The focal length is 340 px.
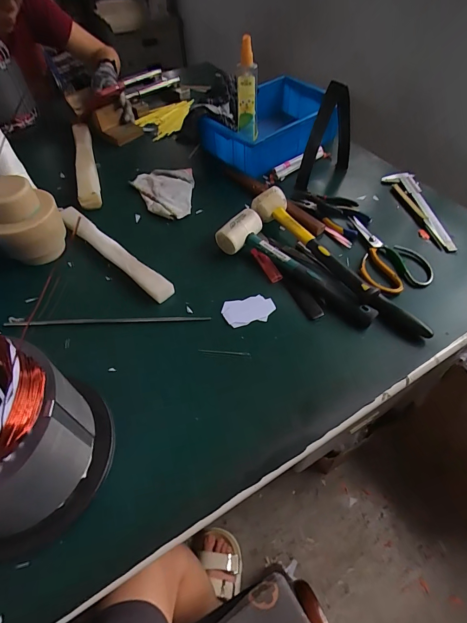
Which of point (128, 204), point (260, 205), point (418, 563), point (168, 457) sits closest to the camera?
point (168, 457)

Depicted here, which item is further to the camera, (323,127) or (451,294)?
(323,127)

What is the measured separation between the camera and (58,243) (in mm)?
577

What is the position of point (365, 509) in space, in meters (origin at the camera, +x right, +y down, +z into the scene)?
(0.394, 0.592, 1.022)

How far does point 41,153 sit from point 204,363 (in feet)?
2.580

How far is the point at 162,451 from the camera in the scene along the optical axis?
1.321 feet

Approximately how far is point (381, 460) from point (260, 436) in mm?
865

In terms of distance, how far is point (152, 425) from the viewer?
1.388 feet

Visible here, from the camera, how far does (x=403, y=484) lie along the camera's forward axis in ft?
3.468

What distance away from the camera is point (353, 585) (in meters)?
0.913

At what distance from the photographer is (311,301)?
0.520 m

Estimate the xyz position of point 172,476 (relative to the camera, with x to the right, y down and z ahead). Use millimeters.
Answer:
(-69, 186, 386)

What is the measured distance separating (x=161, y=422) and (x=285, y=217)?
0.395 metres

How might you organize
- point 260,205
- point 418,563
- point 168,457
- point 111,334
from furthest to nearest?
1. point 418,563
2. point 260,205
3. point 111,334
4. point 168,457

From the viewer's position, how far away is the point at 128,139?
33.09 inches

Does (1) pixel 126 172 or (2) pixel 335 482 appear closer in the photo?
(1) pixel 126 172

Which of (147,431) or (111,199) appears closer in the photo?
(147,431)

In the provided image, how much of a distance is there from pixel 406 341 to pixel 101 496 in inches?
16.98

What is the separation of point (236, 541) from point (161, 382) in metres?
0.752

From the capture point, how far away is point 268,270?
1.845 feet

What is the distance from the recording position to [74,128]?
2.725 feet

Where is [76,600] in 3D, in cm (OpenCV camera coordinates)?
(-14.8, 27.3, 32.4)

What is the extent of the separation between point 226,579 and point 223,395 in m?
0.699
